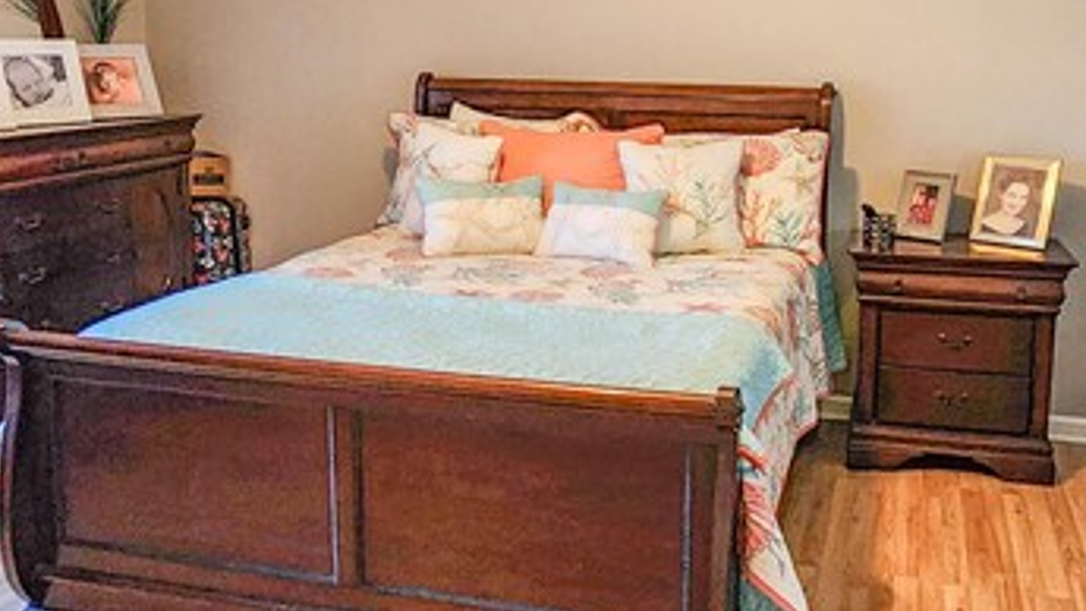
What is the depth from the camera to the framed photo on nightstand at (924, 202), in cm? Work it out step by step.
Edge pixels: (929, 172), (918, 241)
True size across the line of sight ~ 26.0 cm
Size in pixels = sqrt((929 - 918)**2 + (241 - 172)**2) = 70 px
Focal length ~ 1090 px
Depth = focal length * true size / size in pixels = 1090 * 26.0 / 70 = 404.9 cm
